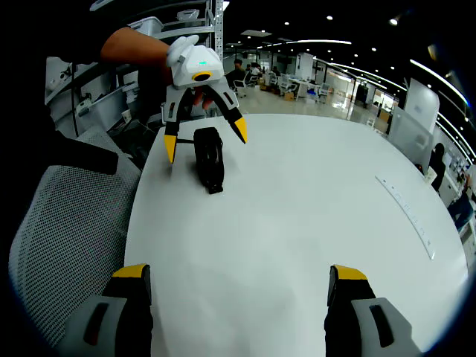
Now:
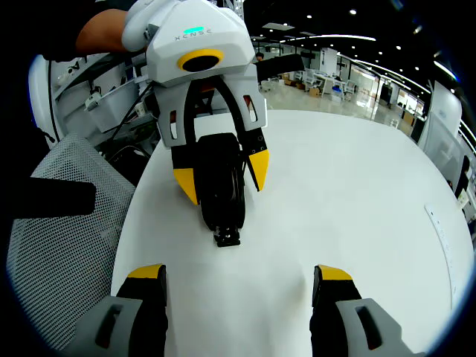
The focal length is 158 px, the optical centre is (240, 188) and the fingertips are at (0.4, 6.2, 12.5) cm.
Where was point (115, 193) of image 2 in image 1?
[125, 172]
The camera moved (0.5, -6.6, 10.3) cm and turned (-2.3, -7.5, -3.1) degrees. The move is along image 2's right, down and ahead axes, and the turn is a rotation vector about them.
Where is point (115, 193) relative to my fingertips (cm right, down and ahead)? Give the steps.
Same point in image 1: (125, 172)
Lens distortion: too large to triangulate
Estimated depth: about 20.9 cm
Right of the camera: about -21.4 cm
Down from the camera: about 0.8 cm
Offset = (right, down, depth) - fingertips = (-21.4, 0.8, 20.9) - (0.4, 6.2, 12.5) = (-21.8, -5.4, 8.4) cm
Between the fingers? no
